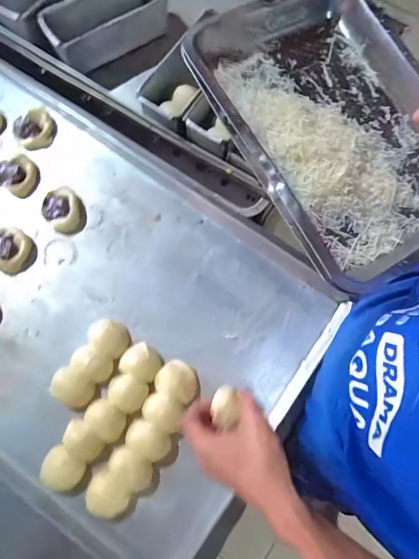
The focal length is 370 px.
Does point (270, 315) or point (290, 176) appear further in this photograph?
point (270, 315)

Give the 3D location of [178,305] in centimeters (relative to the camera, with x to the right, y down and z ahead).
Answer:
(-4.4, 3.8, 53.1)

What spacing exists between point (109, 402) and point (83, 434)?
0.049m

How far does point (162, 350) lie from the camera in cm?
52.0

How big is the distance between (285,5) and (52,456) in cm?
62.5

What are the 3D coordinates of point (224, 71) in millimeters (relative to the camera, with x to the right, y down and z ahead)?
(17, -242, 431)

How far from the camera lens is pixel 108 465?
47.2cm

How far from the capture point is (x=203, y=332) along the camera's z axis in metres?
0.523

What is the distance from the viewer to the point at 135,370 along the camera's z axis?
489 millimetres

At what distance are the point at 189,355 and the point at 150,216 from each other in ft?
0.713

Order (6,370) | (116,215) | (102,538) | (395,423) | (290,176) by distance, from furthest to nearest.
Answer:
(116,215) > (6,370) > (102,538) > (290,176) > (395,423)

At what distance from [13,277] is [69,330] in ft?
0.371

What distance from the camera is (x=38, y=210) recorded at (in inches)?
22.32

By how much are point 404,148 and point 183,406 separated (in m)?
0.429

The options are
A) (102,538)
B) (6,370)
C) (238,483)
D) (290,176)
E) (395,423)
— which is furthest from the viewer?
(6,370)

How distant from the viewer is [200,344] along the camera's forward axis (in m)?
0.520

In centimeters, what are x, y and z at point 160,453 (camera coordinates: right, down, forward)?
(-6.3, 22.5, 47.7)

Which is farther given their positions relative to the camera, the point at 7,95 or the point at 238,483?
the point at 7,95

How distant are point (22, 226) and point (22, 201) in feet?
0.125

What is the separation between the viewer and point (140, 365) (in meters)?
0.492

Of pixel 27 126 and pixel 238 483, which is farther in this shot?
pixel 27 126

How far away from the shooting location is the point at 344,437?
1.271ft

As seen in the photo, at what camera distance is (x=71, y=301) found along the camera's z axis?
535 millimetres
